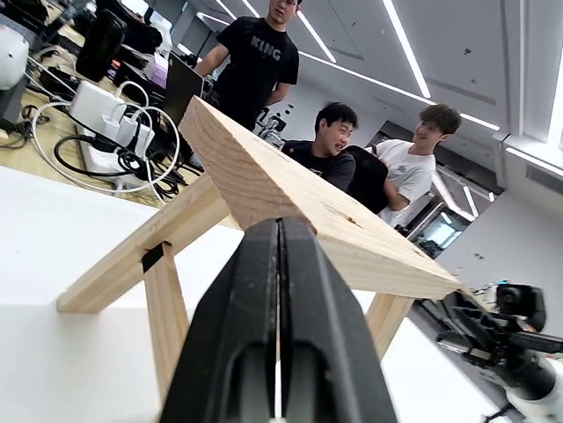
- What is the depth value of pixel 179,311?
- 166 mm
- I need to know if pixel 75,181 is closer than 310 mm to the camera. Return a boolean.
- false
- Q: distance between pixel 179,311 and pixel 64,382?
- 128 mm
- Judging by depth only, is pixel 41,397 nearer to the viewer than pixel 546,367? Return a boolean.
- true
- Estimate the camera's range to pixel 392,322.
- 256 mm
